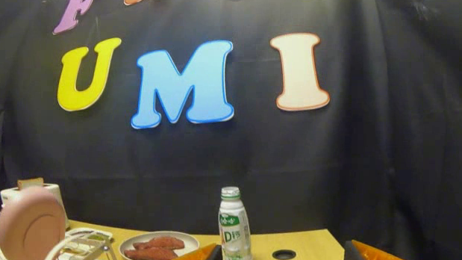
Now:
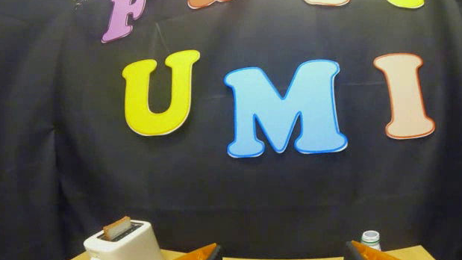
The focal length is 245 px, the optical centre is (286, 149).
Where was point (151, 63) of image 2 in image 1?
[84, 50]
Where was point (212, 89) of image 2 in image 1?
[126, 69]
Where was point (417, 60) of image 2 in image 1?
[314, 39]
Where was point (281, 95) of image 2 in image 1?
[180, 72]
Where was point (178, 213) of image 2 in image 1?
[88, 181]
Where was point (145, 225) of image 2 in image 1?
[54, 186]
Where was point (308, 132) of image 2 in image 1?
[199, 103]
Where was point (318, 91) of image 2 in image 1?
[211, 67]
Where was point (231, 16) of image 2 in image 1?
[153, 10]
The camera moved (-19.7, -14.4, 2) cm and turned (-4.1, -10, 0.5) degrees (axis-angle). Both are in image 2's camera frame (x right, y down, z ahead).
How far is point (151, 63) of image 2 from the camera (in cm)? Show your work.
Same point in image 1: (84, 50)
Lens distortion: too large to triangulate
Estimated depth: about 68.5 cm
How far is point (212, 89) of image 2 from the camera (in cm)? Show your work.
Same point in image 1: (126, 69)
Lens distortion: too large to triangulate
Estimated depth: about 68.8 cm
